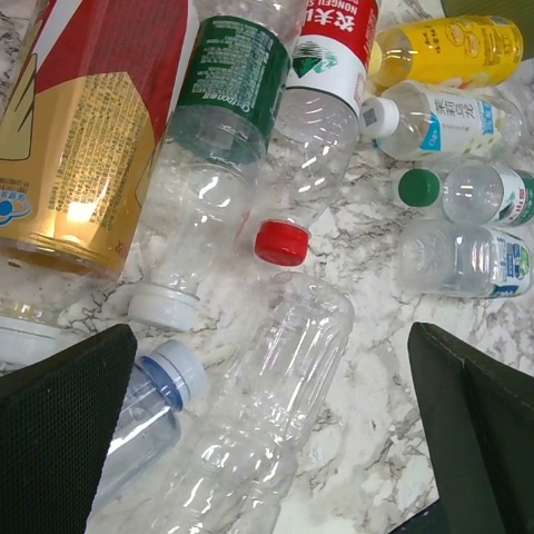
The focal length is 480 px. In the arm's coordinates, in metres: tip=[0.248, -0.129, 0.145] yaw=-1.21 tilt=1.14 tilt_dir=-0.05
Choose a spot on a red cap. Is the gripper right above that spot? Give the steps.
Red cap: at (280, 247)
Where the gripper would land: (102, 330)
Offset right in the image ≈ 0.089 m
Offset up in the image ≈ 0.050 m
Image right, in the arm's axes = (cos(yaw), sin(yaw)) = (cos(-1.21), sin(-1.21)) = (0.353, -0.936)
Image up, in the arm's axes = (-sin(yaw), cos(yaw)) = (0.936, 0.353)
Move = offset right · image right + offset up · image up = 0.089 · (0.353, -0.936) + 0.050 · (0.936, 0.353) = (0.078, -0.066) m
Goal = tip + move = (0.248, -0.129) + (0.078, -0.066) = (0.326, -0.195) m
Distance to move = √(0.078² + (-0.066)²) = 0.102 m
Lined up (within 0.02 m)? 0.102 ≥ 0.02, so no
